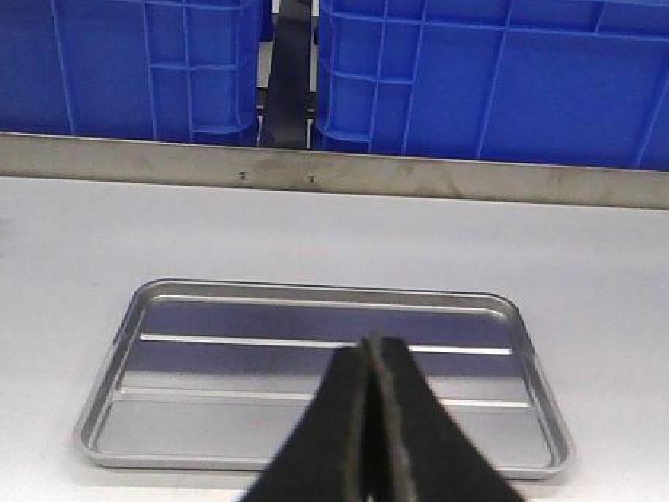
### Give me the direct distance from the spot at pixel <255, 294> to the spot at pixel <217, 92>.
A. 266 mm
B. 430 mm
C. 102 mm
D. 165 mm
D

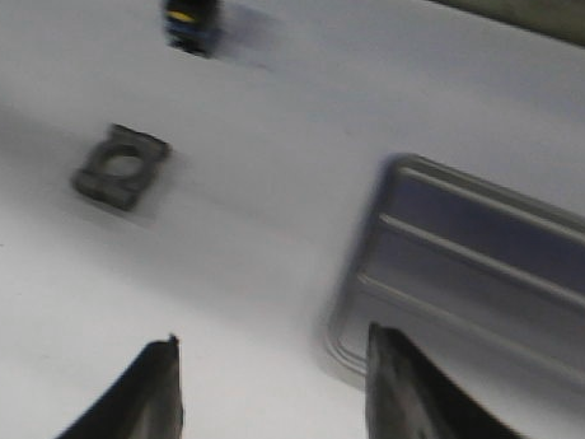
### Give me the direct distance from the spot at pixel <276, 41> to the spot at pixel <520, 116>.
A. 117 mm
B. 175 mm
B

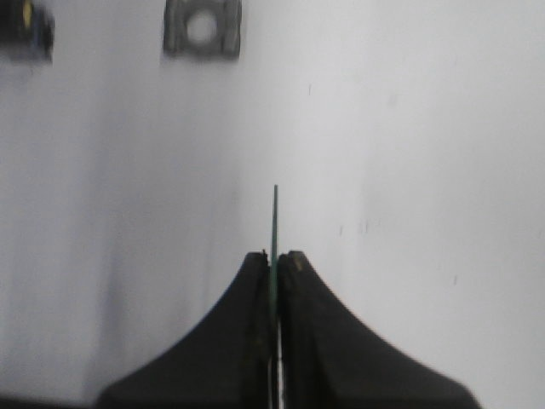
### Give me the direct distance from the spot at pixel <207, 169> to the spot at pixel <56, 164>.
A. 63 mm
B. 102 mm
B

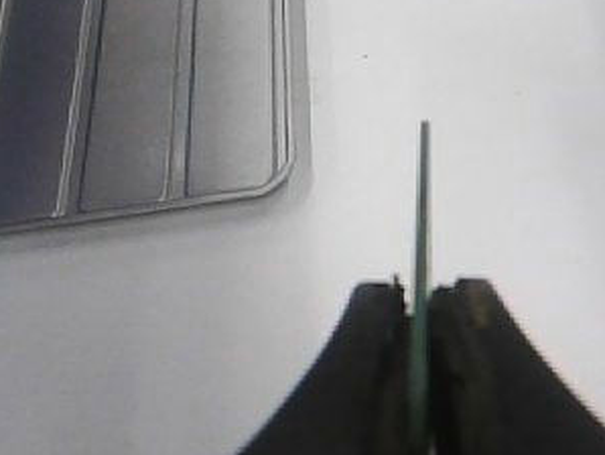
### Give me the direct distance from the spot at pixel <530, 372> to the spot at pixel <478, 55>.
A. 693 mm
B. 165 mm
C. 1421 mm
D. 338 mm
D

